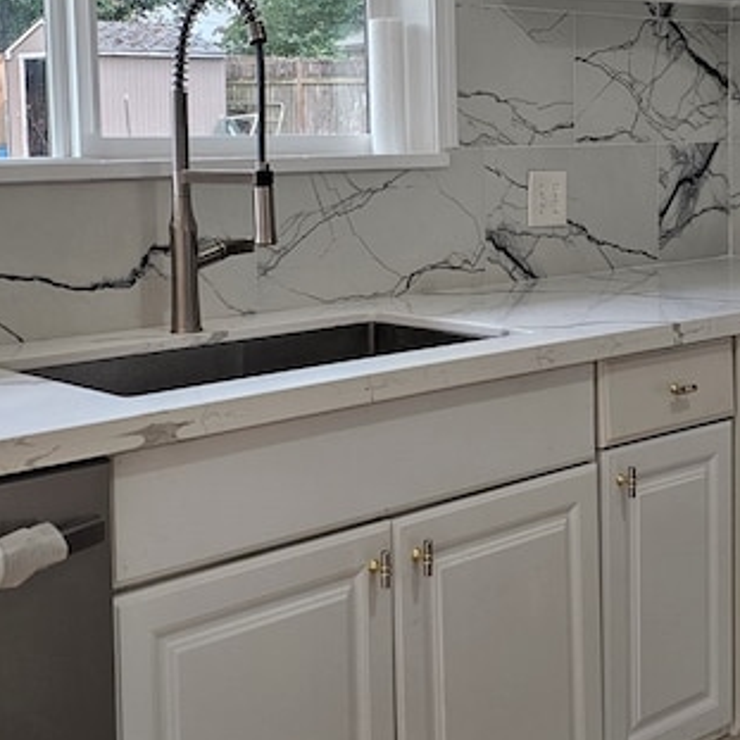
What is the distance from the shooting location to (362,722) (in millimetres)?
1861

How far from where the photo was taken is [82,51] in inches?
85.9

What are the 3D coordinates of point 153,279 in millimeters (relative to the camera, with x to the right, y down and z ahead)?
(-359, -152, 2245)

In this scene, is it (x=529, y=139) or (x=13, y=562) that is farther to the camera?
(x=529, y=139)

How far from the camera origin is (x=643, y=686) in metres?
2.28

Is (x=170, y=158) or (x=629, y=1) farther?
(x=629, y=1)

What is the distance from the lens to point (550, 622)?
2.10m

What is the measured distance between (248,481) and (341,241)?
0.87 meters

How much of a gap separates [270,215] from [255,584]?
0.62 metres

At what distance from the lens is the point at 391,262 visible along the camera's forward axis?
2565mm

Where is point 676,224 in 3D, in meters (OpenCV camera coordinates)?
(0.73, -0.34, 3.13)

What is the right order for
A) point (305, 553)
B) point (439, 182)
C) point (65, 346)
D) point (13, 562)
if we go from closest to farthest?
point (13, 562), point (305, 553), point (65, 346), point (439, 182)

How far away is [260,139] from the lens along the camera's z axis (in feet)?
6.84

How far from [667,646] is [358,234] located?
92 cm

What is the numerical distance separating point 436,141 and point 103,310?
77 centimetres

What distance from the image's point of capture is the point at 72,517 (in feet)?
5.02

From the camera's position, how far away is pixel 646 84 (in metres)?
3.00

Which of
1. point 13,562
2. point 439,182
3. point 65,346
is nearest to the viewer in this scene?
point 13,562

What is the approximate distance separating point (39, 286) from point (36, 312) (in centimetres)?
4

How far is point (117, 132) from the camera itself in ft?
7.44

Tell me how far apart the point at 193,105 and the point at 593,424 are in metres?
0.91

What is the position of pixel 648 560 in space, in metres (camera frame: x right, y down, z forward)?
(0.47, 0.32, 2.25)

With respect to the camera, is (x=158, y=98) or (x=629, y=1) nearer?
(x=158, y=98)
